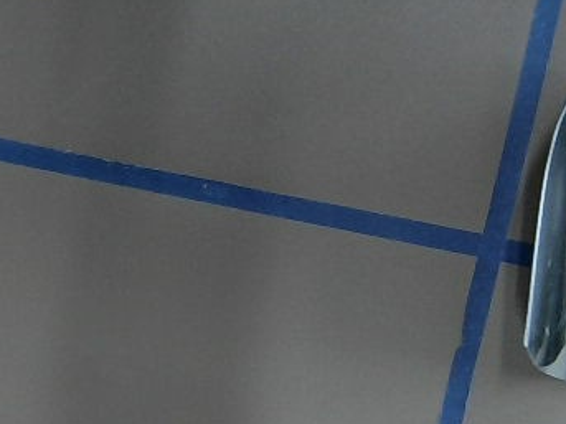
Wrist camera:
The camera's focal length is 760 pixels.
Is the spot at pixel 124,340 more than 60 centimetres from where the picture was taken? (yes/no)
no
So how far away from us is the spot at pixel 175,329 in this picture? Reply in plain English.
Close to 33 centimetres.
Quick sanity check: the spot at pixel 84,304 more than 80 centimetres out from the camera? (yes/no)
no
